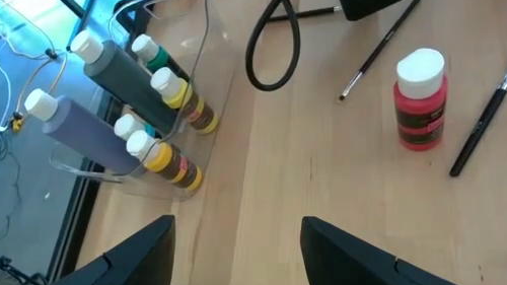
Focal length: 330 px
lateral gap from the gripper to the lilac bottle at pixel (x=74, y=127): Left by 0.158 meters
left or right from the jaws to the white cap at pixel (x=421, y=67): Right
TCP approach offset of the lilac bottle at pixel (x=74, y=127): 0.261 meters
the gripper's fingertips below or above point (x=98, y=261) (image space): Above
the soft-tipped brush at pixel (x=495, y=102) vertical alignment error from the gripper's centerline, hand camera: Up by 0.018 meters
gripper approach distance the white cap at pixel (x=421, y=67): 0.130 meters
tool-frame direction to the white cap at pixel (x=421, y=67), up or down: Up
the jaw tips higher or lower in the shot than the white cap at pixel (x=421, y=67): Lower
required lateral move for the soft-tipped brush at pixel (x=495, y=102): Right
